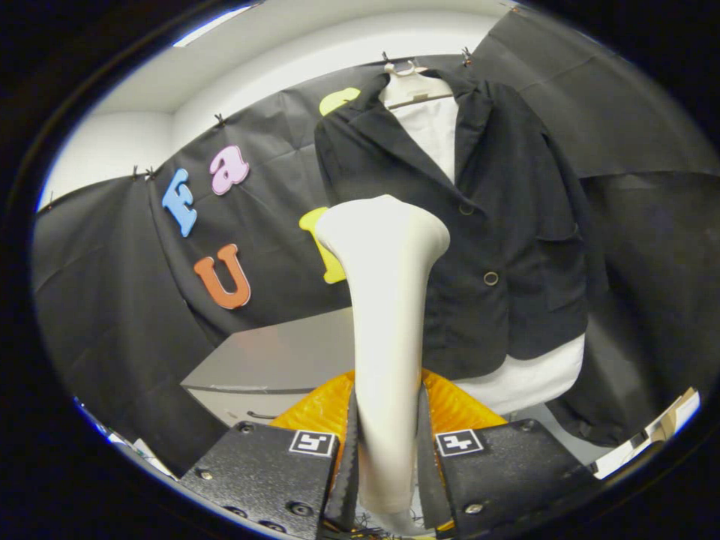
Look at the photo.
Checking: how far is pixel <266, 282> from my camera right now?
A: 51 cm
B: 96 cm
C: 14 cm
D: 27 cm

B: 96 cm

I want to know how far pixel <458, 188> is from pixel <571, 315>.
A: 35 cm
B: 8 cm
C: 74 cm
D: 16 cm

A: 35 cm

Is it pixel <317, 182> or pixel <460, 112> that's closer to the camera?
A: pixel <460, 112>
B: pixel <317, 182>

A: pixel <460, 112>

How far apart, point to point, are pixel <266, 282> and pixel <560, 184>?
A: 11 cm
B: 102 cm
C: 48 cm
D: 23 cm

B: 102 cm

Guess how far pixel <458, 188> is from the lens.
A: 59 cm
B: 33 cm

B: 33 cm

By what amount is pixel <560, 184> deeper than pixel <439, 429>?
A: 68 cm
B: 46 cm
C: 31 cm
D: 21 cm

D: 21 cm

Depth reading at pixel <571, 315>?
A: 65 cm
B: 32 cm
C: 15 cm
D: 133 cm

B: 32 cm

